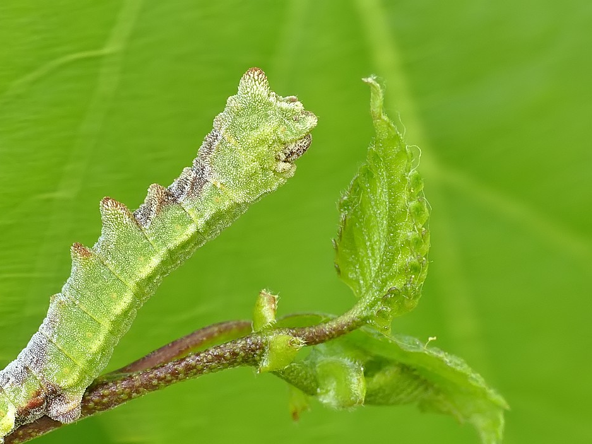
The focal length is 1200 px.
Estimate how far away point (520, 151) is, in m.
0.065
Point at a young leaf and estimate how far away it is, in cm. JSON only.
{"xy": [384, 224], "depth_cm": 4.8}
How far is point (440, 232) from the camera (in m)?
0.066
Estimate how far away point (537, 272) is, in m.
0.068
